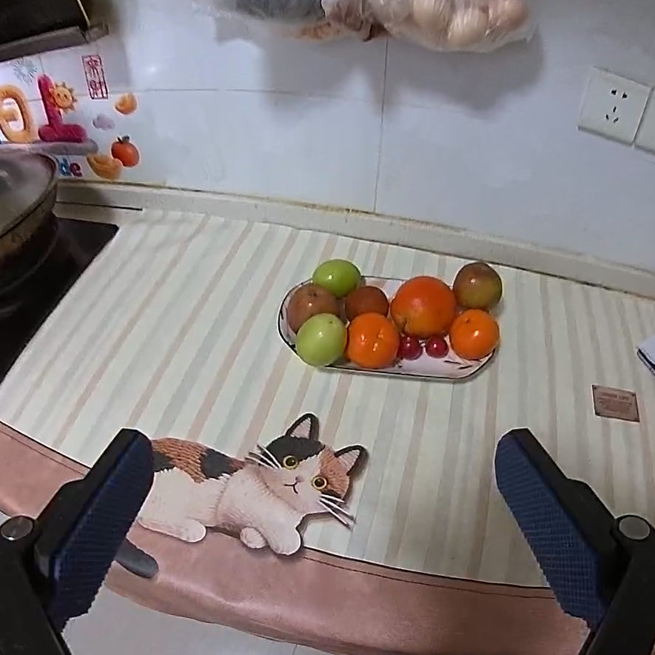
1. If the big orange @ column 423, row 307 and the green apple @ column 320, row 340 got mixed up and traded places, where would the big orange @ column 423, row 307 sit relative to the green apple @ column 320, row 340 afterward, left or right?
Left.
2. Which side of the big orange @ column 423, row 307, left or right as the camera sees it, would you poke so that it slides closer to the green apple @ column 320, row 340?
Right.
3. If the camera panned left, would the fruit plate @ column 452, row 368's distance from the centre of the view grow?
Yes.
